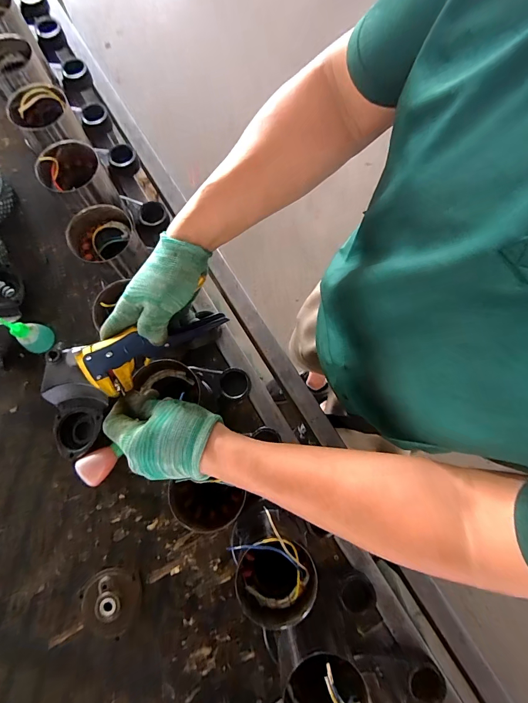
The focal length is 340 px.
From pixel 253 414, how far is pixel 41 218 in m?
0.573

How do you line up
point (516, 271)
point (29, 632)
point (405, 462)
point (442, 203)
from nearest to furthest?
point (516, 271) < point (442, 203) < point (405, 462) < point (29, 632)

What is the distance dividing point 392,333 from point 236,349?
1.133ft

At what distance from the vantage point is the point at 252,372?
61.8 centimetres

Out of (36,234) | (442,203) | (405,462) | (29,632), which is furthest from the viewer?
(36,234)

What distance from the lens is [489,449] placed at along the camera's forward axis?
0.838 feet

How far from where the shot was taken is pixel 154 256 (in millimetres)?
359

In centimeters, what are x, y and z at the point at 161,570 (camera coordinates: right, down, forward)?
(-16.0, 34.2, 53.3)

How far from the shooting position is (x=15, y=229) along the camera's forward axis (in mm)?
659

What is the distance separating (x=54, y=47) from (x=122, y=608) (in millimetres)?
1098

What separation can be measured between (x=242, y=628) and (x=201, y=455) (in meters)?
0.368

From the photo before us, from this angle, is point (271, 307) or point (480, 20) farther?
point (271, 307)

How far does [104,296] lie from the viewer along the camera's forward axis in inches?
18.36

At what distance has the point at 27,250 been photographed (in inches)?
25.90

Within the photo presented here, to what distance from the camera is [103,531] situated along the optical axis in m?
0.544

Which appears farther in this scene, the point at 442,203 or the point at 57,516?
the point at 57,516

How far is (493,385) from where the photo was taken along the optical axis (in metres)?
0.237

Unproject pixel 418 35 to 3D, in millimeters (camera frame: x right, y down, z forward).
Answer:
(116, -237, 256)

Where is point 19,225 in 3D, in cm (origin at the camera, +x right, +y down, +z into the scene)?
(-47.6, -24.6, 66.3)

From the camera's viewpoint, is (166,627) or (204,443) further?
(166,627)

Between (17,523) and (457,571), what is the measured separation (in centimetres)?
62.4

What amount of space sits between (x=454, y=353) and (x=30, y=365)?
0.650 m

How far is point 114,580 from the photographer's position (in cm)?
52.1
